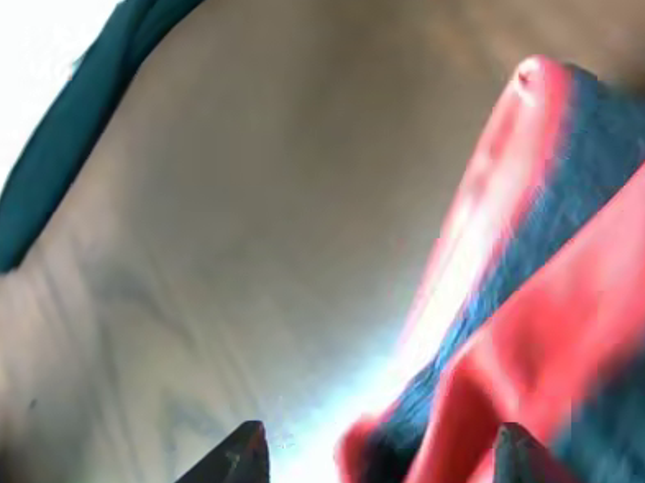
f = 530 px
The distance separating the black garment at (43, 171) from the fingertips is 12.3 inches.
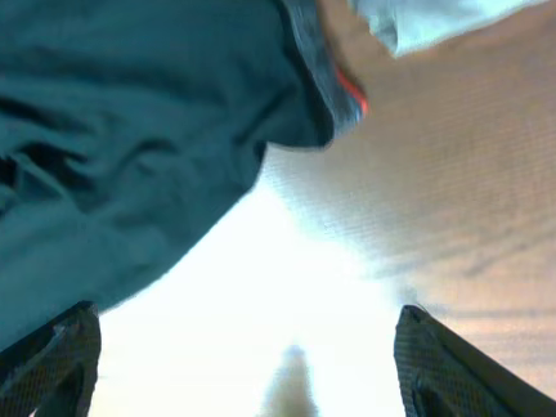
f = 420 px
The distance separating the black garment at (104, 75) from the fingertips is 10.2 inches.
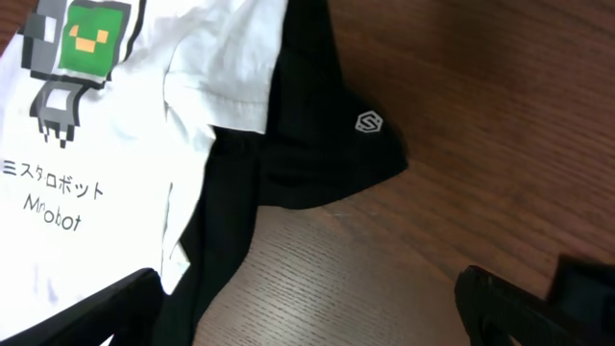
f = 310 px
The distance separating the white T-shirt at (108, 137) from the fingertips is 8.1 inches.
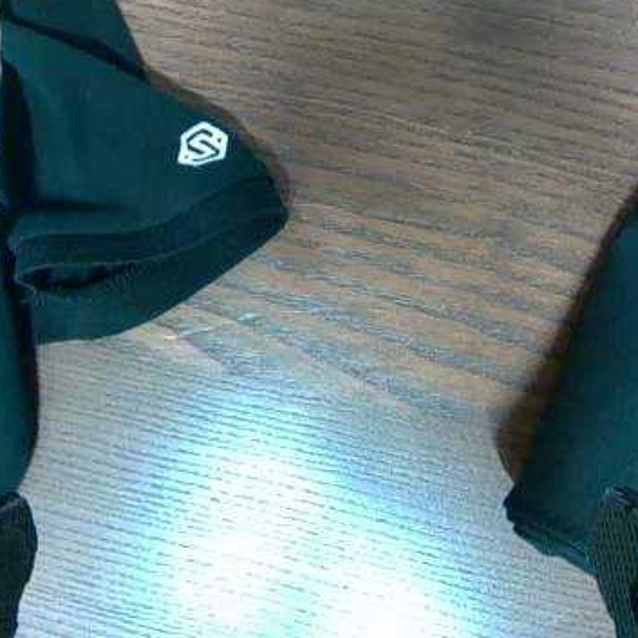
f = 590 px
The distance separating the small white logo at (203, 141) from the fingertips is 6.2 inches.
